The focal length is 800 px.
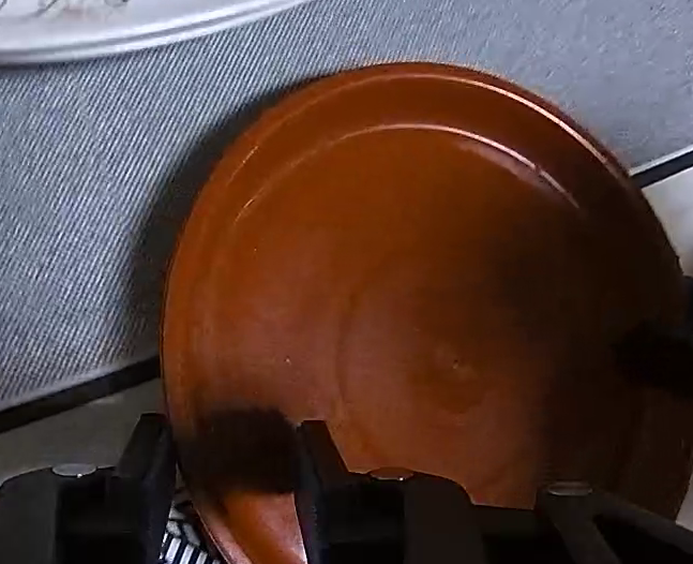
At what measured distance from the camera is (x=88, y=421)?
167 millimetres

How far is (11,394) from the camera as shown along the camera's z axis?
6.38 inches

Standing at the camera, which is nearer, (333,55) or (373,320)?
(373,320)

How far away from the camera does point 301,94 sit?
0.584 ft

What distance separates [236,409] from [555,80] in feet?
0.457

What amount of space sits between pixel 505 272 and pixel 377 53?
68mm

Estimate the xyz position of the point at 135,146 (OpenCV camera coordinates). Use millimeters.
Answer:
(-49, -32, 183)

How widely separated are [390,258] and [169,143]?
0.193 ft

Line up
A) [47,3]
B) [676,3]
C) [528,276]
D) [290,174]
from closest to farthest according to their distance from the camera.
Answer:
[47,3], [290,174], [528,276], [676,3]

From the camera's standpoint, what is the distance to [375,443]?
17.5 centimetres

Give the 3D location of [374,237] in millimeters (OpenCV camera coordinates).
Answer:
(6, -10, 187)

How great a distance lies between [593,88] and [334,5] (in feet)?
0.282

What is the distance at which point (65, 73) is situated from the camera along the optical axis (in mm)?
181

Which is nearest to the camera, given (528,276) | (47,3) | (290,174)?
(47,3)

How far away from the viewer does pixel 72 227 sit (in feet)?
0.572

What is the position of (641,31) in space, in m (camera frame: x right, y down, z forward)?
(0.102, -0.082, 0.251)

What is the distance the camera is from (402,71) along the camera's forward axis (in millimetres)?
184

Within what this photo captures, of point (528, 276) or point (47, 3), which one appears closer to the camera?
point (47, 3)

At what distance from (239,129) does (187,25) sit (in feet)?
0.136

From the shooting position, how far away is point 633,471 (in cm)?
19.9

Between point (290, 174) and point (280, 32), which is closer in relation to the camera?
point (290, 174)

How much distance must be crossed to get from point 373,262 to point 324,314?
0.058ft

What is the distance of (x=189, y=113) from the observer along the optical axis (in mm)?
190
